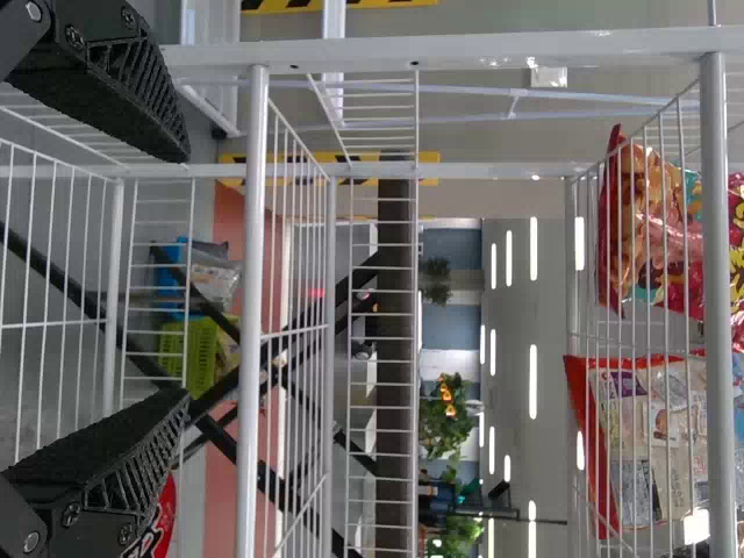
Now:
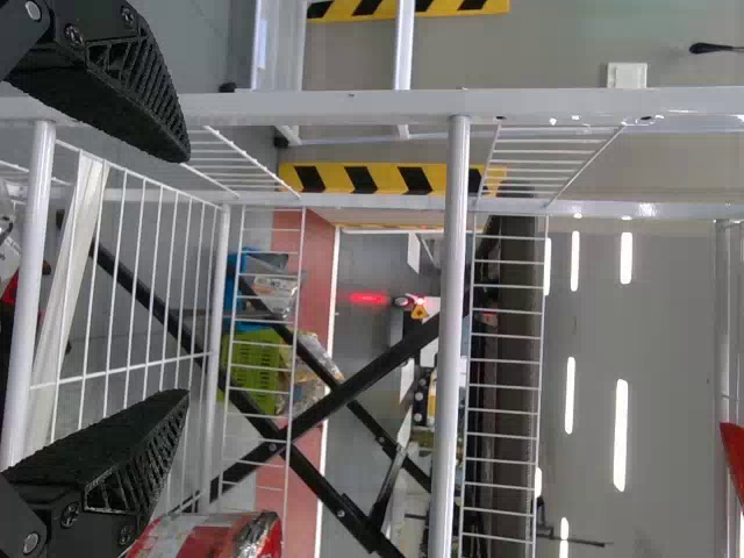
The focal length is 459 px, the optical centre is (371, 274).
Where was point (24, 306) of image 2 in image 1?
out of view
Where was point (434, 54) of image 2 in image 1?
hidden
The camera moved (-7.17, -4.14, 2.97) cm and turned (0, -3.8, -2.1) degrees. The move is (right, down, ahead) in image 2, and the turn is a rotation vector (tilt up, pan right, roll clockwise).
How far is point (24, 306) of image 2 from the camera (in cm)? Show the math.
Same point in image 1: out of view, so can't triangulate
Estimated depth ≈ 27.3 cm
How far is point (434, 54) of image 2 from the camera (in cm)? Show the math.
Same point in image 1: hidden, so can't triangulate
Estimated depth ≈ 157.8 cm
